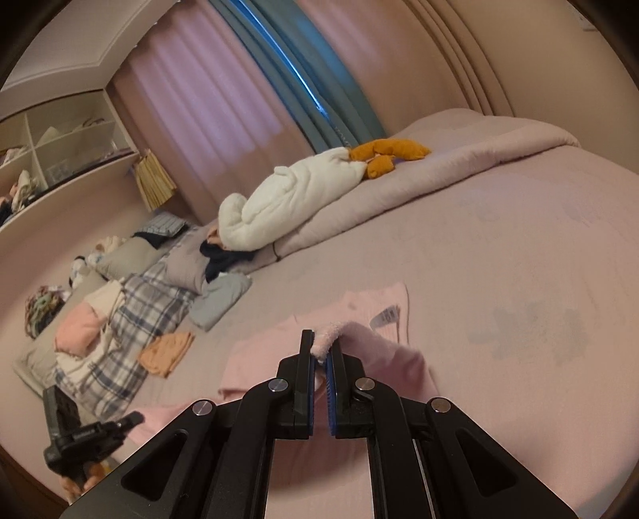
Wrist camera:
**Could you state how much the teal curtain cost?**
The price of the teal curtain cannot be determined from the photo.

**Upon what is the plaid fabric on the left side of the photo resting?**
The plaid fabric is resting on the bed.

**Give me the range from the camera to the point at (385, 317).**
around 14.3 inches

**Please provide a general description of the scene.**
The photo shows a bedroom in which a large bed with a pale pinkish cover holds numerous garments and fabrics. Curtains hang behind the bed, and open shelves holding assorted items are visible at the upper left. A black gripper in the foreground is holding a piece of pink fabric.

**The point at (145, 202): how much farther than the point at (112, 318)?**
around 29.2 inches

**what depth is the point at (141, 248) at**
around 46.0 inches

